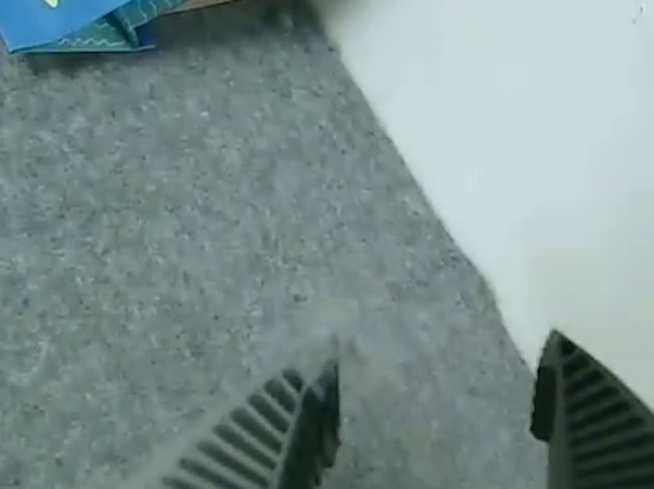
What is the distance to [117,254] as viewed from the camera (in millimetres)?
364

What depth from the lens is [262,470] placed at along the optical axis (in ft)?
0.32

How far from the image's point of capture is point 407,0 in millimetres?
436

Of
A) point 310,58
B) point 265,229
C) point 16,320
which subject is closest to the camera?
point 16,320

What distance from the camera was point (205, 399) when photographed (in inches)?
14.17

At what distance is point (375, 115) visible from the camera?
484 millimetres

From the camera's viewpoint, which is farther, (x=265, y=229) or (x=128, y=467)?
(x=265, y=229)

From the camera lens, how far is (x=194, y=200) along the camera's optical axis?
39.5 cm

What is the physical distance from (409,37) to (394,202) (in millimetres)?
102

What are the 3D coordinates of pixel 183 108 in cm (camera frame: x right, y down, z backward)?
(-7.9, -7.5, -41.1)

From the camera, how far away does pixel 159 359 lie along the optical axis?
356 millimetres

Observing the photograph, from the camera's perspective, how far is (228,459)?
0.10 metres

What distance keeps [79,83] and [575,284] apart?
0.30 meters

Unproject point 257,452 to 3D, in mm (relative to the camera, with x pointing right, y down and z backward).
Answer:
(-9, 28, -99)

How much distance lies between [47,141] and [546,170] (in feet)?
0.87

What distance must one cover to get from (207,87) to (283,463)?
13.87 inches

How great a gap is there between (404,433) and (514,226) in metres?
0.14

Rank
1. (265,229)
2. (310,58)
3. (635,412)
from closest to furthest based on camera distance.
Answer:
1. (635,412)
2. (265,229)
3. (310,58)

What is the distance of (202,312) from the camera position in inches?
14.74

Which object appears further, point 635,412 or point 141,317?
point 141,317

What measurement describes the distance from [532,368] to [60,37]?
1.109 feet

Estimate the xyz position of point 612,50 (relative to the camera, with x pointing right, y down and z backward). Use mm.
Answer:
(146, -99, -361)
